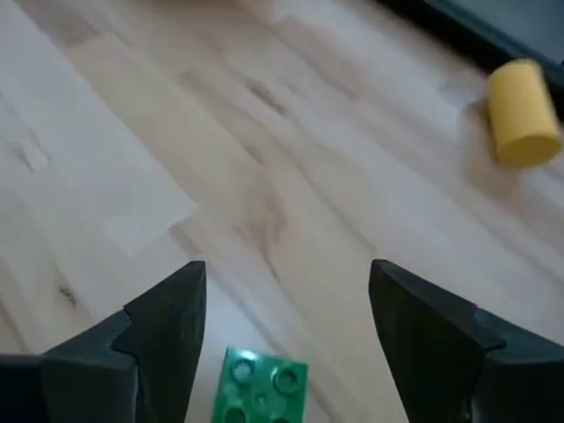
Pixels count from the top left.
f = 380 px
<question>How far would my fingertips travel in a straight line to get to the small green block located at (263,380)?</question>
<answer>The Euclidean distance from the gripper fingertips to the small green block located at (263,380) is 2.1 inches.</answer>
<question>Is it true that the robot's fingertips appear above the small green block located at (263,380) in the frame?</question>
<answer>Yes.</answer>
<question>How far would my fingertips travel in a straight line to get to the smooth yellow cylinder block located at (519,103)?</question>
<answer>The Euclidean distance from the gripper fingertips to the smooth yellow cylinder block located at (519,103) is 8.0 inches.</answer>
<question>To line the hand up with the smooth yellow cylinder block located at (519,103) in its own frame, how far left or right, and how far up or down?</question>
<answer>Aligning the claw with the smooth yellow cylinder block located at (519,103) in the gripper's own frame takes 5.8 inches to the right and 1.5 inches up.</answer>
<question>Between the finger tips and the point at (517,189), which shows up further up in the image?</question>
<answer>The point at (517,189) is further up in the image.</answer>
